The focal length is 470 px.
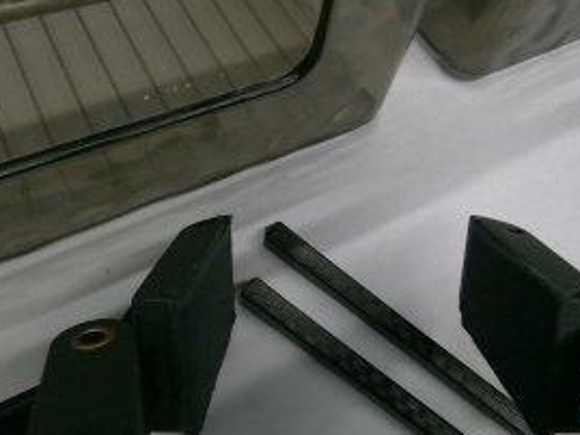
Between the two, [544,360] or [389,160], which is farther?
[389,160]

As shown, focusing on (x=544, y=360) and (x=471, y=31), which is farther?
(x=471, y=31)

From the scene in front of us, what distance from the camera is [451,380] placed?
113 millimetres

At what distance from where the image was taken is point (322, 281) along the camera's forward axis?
0.121 m

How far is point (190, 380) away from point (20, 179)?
0.182ft

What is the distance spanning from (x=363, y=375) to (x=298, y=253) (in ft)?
0.114

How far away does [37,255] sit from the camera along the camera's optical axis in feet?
0.384

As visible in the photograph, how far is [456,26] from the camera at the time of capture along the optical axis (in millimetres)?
146

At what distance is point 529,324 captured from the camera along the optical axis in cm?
7.3

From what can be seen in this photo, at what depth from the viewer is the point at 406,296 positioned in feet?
0.403

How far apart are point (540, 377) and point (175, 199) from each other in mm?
95

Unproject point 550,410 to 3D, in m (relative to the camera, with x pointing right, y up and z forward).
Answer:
(0.039, -0.029, 0.068)

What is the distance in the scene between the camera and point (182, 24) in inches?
6.02

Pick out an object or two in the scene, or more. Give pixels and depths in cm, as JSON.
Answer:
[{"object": "chopsticks", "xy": [352, 362], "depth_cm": 11.2}]

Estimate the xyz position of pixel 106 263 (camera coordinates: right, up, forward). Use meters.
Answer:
(-0.046, -0.012, 0.119)

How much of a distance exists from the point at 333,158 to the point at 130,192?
58 mm

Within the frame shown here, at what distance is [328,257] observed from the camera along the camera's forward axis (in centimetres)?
12.6

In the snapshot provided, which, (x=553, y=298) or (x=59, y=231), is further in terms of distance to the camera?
(x=59, y=231)
